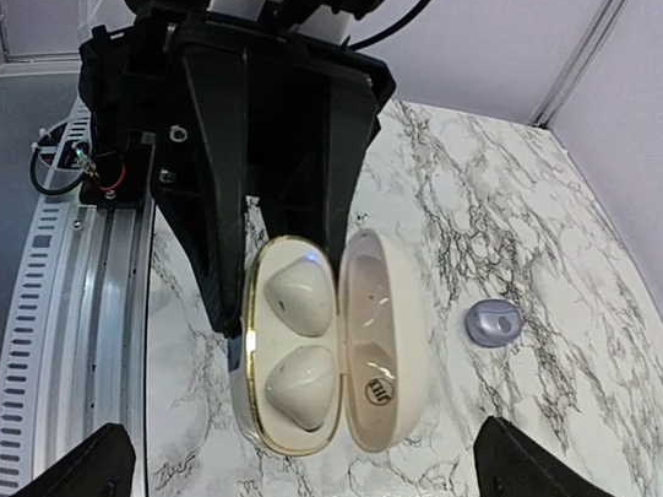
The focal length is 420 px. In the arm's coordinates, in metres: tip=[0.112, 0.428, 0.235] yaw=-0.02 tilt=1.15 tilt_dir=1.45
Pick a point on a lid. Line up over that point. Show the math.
Lid: pixel (384, 339)
Going straight down, the gripper lands at: (306, 451)
Gap right in the picture ~ 0.013 m
Gap up in the picture ~ 0.020 m
Picture right, in the arm's axes = (cos(yaw), sin(yaw)) = (cos(-0.02), sin(-0.02)) = (1.000, -0.020)
Picture up, in the arm's axes = (-sin(yaw), cos(yaw)) = (0.020, 1.000)
Move = gap right * picture right + gap up * picture up = 0.013 * (1.000, -0.020) + 0.020 * (0.020, 1.000) = (0.013, 0.020) m
Goal = tip + move = (0.112, 0.428) + (0.013, 0.020) = (0.125, 0.448) m
Length of the move = sqrt(0.013**2 + 0.020**2) = 0.024 m
Already lined up (within 0.02 m)? 0.024 >= 0.02, so no
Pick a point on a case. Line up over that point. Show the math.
Case: pixel (242, 406)
Going straight down, the gripper lands at: (306, 451)
Gap right in the picture ~ -0.016 m
Gap up in the picture ~ 0.010 m
Picture right, in the arm's axes = (cos(yaw), sin(yaw)) = (cos(-0.02), sin(-0.02)) = (1.000, -0.020)
Picture up, in the arm's axes = (-sin(yaw), cos(yaw)) = (0.020, 1.000)
Move = gap right * picture right + gap up * picture up = -0.016 * (1.000, -0.020) + 0.010 * (0.020, 1.000) = (-0.016, 0.010) m
Goal = tip + move = (0.112, 0.428) + (-0.016, 0.010) = (0.096, 0.438) m
Length of the move = sqrt((-0.016)**2 + 0.010**2) = 0.019 m
Already lined up (within 0.02 m)? 0.019 < 0.02, so yes
